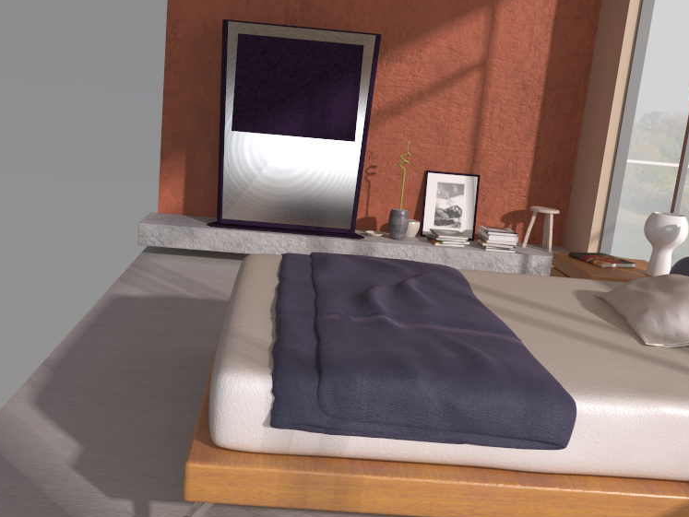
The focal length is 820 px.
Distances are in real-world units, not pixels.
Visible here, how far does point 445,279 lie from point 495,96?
354cm

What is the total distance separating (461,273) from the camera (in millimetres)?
4057

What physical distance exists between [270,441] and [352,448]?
0.80 ft

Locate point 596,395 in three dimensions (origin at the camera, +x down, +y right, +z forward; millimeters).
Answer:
(411, 752, 2464)

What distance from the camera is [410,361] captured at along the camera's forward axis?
2.46 m

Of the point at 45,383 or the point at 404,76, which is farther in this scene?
the point at 404,76

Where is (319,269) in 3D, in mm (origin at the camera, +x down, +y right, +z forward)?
(50, -113, 3682)

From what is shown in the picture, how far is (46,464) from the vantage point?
2.85 meters

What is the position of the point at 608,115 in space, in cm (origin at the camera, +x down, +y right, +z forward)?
(-110, 203, 644)

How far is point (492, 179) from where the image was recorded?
7017 millimetres

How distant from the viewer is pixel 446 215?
6.97 metres

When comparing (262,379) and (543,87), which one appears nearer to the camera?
(262,379)

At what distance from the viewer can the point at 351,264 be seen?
3.83 m

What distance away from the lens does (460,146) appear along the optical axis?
694 centimetres

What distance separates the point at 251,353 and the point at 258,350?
1.5 inches

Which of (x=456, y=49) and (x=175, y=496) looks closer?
(x=175, y=496)

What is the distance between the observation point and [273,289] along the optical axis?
335 centimetres

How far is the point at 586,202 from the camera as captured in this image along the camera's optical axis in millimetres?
6727

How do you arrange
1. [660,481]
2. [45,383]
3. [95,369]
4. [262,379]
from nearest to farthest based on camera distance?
[262,379] < [660,481] < [45,383] < [95,369]

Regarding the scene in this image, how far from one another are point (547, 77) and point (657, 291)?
3881 mm

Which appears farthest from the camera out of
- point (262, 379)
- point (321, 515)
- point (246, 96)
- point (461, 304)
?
point (246, 96)

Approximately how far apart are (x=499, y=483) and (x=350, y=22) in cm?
501

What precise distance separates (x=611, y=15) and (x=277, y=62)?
2649 millimetres
